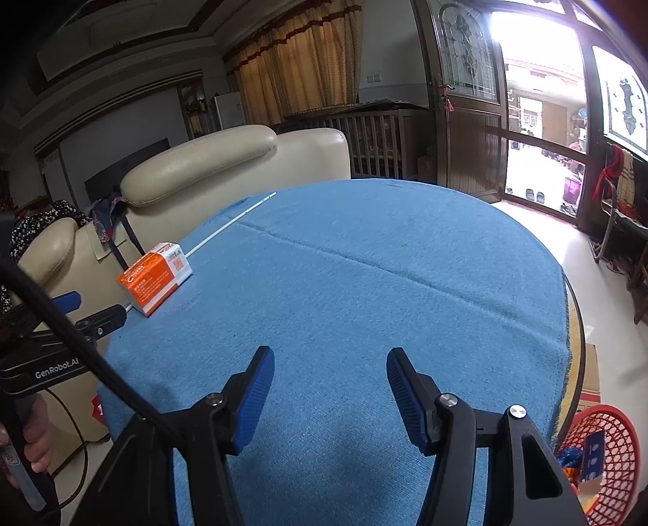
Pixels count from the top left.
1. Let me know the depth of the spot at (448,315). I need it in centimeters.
approximately 26.9 cm
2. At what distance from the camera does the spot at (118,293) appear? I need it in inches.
approximately 20.6 in
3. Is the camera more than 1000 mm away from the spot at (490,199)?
yes
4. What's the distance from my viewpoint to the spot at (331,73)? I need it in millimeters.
approximately 2184 mm
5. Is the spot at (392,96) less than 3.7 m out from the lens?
yes
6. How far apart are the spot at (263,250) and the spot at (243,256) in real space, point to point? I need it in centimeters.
approximately 4.2 cm
